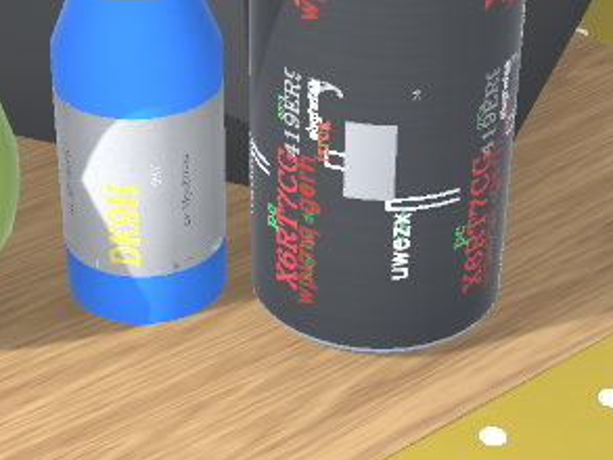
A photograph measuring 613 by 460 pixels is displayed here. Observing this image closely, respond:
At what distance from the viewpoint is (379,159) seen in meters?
0.389

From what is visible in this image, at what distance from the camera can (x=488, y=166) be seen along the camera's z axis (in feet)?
1.322

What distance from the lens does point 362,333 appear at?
41.7cm

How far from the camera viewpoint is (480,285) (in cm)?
42.3

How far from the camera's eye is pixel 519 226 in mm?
475

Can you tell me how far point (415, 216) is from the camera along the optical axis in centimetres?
39.8

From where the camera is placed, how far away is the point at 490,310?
0.442 metres

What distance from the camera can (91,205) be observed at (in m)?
0.419

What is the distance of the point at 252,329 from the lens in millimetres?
434
